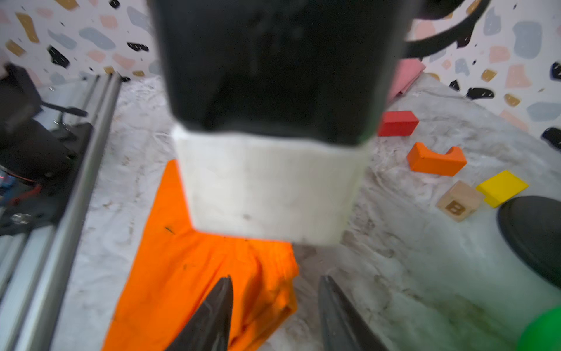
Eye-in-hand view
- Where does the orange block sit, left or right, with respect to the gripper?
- Right.
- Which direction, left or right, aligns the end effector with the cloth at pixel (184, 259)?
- Left.
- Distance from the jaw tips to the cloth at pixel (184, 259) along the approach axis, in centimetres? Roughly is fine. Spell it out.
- Nine centimetres.
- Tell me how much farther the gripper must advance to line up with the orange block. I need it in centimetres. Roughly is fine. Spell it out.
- Twenty centimetres.
